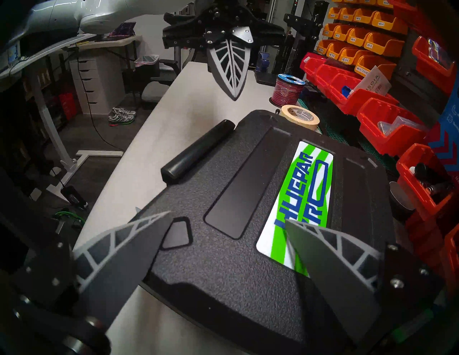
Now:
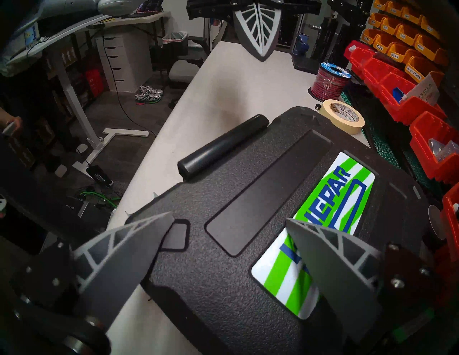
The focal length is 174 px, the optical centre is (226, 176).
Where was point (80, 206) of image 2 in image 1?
[57, 225]
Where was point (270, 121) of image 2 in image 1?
[236, 124]
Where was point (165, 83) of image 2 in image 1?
[138, 105]
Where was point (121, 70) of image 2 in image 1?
[94, 93]
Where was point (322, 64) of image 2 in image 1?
[279, 75]
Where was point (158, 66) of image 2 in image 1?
[131, 88]
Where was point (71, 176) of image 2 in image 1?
[45, 199]
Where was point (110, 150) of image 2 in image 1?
[84, 172]
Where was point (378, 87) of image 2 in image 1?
[328, 88]
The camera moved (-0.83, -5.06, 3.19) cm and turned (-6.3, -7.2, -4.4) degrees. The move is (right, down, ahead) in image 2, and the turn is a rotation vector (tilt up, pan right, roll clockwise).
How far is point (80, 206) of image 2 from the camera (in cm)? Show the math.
Same point in image 1: (57, 225)
Lens distortion: too large to triangulate
Depth by eye ~ 75.3 cm
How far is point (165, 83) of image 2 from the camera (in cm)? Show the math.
Same point in image 1: (138, 105)
Lens distortion: too large to triangulate
Depth by eye ~ 214.3 cm
